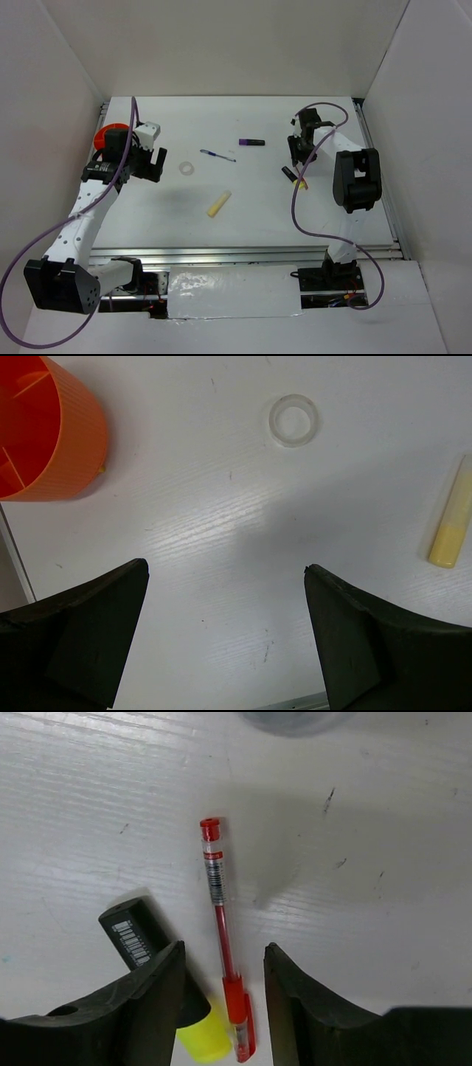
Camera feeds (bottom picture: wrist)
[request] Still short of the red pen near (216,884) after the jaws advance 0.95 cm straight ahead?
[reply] Yep.
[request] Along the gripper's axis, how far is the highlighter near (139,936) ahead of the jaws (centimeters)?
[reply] 1.0 cm.
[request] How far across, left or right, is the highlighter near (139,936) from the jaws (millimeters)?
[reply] 40 mm left.
